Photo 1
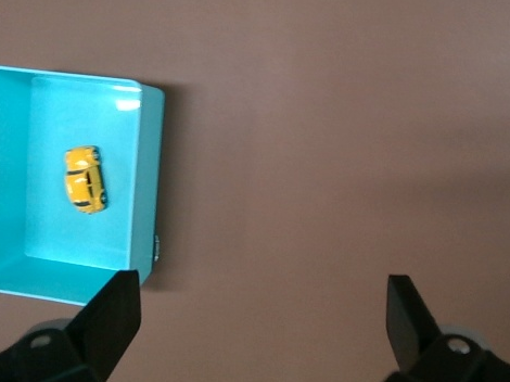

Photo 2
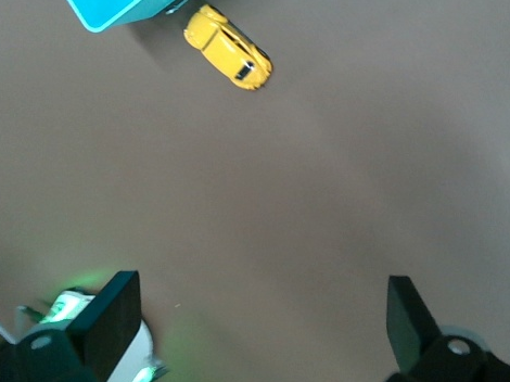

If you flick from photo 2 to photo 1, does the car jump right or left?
left

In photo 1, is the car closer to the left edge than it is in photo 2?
yes

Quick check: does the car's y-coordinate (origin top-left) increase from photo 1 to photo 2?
no

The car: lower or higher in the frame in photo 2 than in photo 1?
higher

